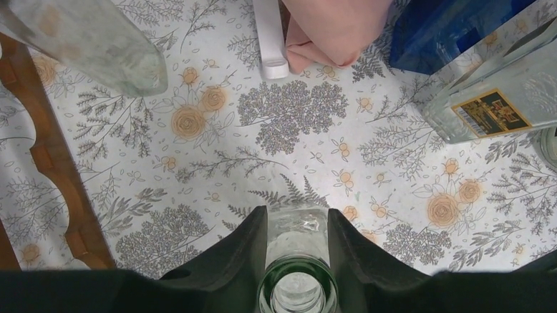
<question>Depth estimate for the blue bottle, please. Use centimeters. Number only.</question>
<answer>28.2</answer>
<question>Operator question: is the blue bottle to the gripper's left in this view? Return a boolean.</question>
<answer>False</answer>
